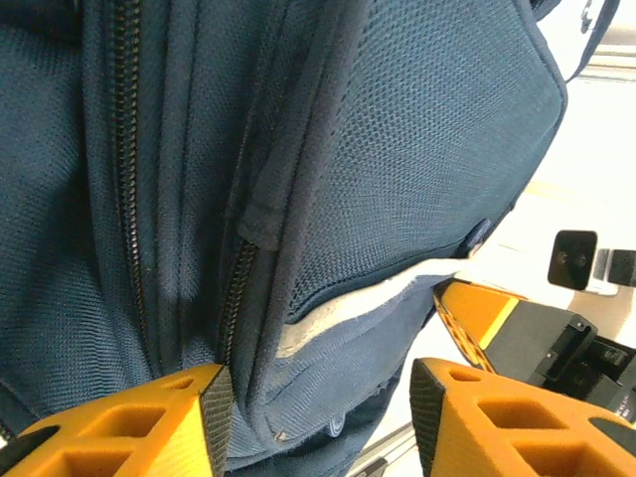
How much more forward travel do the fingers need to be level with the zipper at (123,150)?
About 9 mm.
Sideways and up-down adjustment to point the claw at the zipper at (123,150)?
Left: 40 mm and up: 53 mm.
